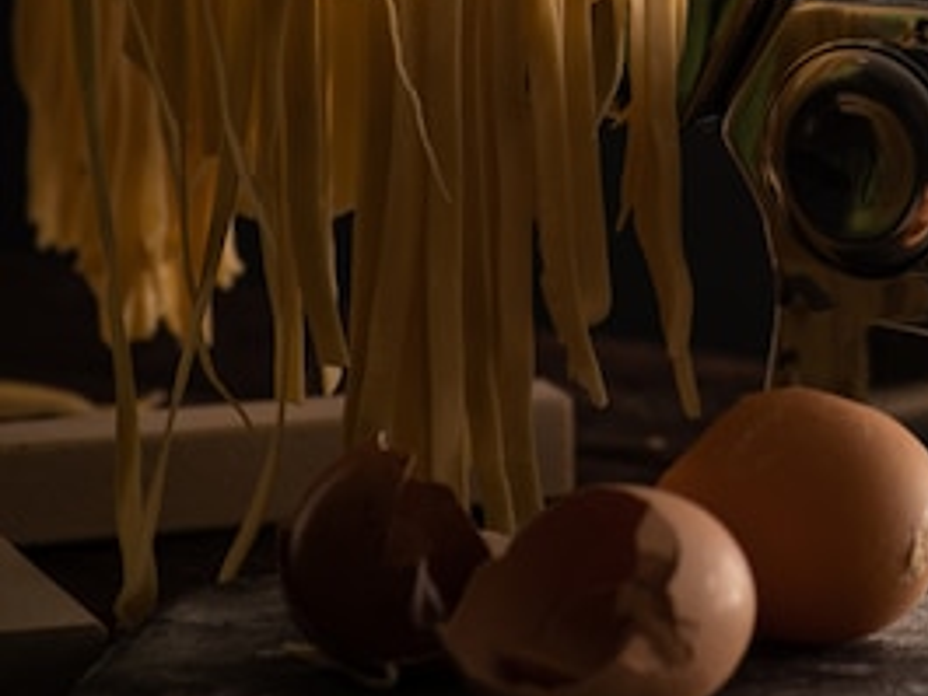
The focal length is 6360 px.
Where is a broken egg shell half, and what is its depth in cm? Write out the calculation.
Pixel: (607, 610)
Edges: (449, 655), (751, 571)
Span in the image = √((751 - 449)² + (655 - 571)²) = 313 px
Actual span ≈ 5.1 cm
Distance from the camera = focal length · actual span / span in the image = 6360 · 5.1 / 313 = 103.6 cm
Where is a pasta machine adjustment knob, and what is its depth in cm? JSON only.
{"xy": [905, 148], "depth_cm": 115.3}
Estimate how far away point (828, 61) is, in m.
1.164
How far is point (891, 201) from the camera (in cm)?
115.7
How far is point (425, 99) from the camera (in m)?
1.150
